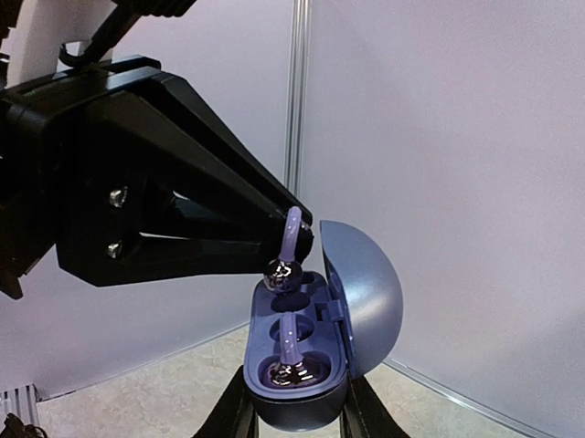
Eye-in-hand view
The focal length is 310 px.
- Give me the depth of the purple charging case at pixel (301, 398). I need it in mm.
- I'd say 63 mm.
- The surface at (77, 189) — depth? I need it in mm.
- 70 mm, roughly.
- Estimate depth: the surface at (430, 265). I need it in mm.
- Close to 572 mm.
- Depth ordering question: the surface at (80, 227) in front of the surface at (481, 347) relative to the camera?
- yes
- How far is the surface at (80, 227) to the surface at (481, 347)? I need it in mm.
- Estimated: 659 mm.
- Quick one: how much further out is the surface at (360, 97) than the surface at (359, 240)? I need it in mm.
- By about 527 mm.
